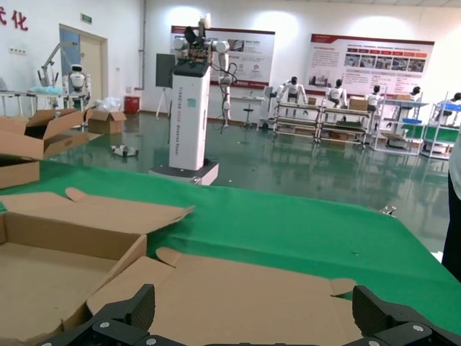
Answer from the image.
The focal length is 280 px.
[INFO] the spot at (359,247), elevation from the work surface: 0.0 inches.
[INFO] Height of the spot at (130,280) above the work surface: 1.7 inches.
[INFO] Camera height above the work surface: 11.0 inches.
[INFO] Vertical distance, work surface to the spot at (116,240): 1.4 inches.
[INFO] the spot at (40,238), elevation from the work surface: 0.8 inches.
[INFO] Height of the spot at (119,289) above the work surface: 1.9 inches.
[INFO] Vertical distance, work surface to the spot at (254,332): 1.0 inches.
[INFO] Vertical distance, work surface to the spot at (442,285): 0.0 inches.
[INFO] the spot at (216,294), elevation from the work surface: 0.7 inches.
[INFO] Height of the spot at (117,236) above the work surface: 1.7 inches.
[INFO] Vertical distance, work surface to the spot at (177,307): 1.2 inches.
